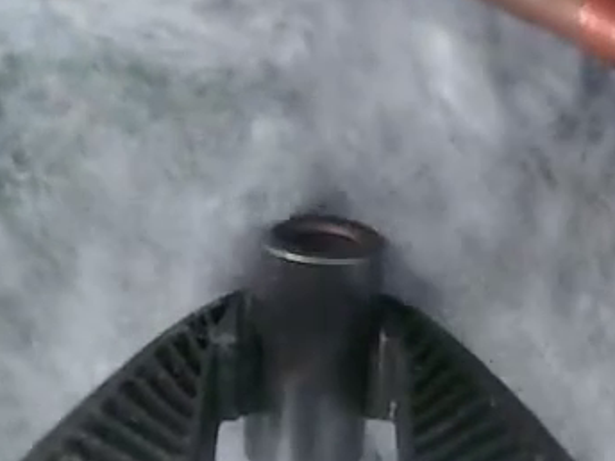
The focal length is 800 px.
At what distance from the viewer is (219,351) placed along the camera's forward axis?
11.0 centimetres

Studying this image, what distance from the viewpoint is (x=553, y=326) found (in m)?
0.115

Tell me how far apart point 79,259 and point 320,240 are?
0.120ft

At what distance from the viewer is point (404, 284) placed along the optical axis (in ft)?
0.383

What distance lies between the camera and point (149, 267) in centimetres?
12.0

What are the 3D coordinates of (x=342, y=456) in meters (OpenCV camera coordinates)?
(0.005, 0.032, 0.115)

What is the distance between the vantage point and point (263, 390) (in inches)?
4.49

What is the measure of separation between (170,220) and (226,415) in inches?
1.12

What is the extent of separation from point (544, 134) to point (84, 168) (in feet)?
0.213

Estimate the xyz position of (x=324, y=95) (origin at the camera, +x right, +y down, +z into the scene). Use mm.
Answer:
(2, -19, 110)

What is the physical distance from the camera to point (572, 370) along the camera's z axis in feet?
0.382

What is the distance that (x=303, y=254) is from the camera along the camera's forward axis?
0.105 metres

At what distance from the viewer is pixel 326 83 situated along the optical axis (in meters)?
0.110

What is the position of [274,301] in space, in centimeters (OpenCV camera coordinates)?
(-0.4, 0.9, 10.8)

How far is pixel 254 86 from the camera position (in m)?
0.111

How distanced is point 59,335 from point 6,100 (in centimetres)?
3.5

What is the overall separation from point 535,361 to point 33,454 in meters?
0.068

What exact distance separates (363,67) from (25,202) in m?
0.053
